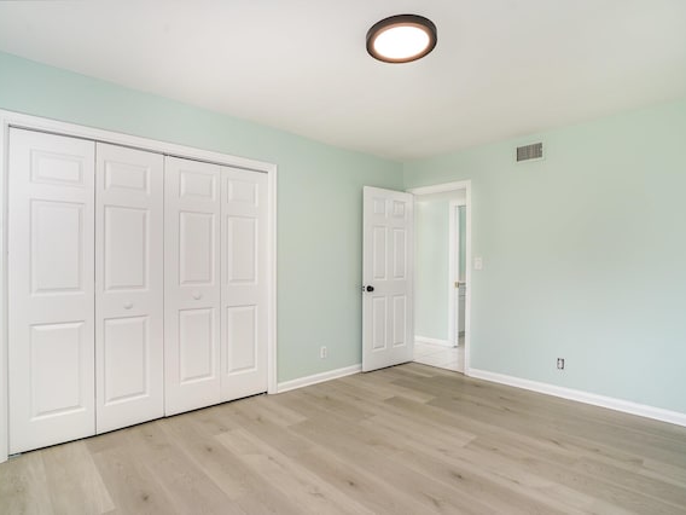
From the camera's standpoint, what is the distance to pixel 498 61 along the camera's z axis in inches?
93.6

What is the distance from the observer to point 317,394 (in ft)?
12.0

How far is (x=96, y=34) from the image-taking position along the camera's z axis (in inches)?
87.5

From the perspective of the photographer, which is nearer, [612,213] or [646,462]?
[646,462]

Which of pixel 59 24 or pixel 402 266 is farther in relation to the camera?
pixel 402 266

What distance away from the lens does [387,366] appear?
459 cm

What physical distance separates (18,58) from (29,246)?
3.90 ft

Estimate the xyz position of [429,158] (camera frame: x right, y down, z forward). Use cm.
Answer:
(107, -121, 466)

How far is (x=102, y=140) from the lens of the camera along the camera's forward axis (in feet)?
9.17

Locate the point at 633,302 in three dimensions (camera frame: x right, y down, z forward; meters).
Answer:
(2.44, 0.38, 3.12)

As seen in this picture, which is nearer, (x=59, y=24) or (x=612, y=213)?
(x=59, y=24)

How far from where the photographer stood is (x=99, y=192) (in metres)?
2.79

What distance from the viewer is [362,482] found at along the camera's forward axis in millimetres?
2177

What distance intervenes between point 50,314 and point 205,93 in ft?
6.26

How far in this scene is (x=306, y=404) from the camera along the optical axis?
3399 mm

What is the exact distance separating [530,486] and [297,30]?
9.38 feet

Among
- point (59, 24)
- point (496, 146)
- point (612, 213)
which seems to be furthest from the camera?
point (496, 146)

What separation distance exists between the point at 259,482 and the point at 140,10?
103 inches

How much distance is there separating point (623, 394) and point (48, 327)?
444cm

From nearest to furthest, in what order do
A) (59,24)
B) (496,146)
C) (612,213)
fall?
(59,24)
(612,213)
(496,146)

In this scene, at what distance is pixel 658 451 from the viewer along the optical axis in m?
2.48

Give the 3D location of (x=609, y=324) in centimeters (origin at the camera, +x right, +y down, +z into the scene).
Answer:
(232, 58, 325)

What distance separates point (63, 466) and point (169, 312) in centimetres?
115
